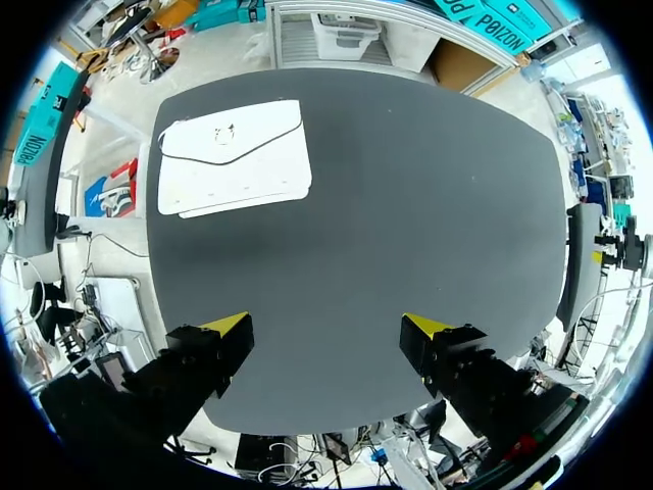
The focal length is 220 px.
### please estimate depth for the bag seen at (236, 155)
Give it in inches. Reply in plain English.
The bag seen at (236, 155) has a depth from the camera of 8.9in.

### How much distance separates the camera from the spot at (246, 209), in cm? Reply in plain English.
Relative to the camera, the spot at (246, 209) sits at a depth of 29.1cm.

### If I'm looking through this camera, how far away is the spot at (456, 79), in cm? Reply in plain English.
The spot at (456, 79) lies at roughly 79.9cm from the camera.

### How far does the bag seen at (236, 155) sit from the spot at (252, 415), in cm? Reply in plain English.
As the crow flies, the spot at (252, 415) to the bag seen at (236, 155) is 45.9cm.

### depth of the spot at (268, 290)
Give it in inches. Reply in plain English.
The spot at (268, 290) lies at roughly 11.9in from the camera.

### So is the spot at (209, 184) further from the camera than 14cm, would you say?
Yes.

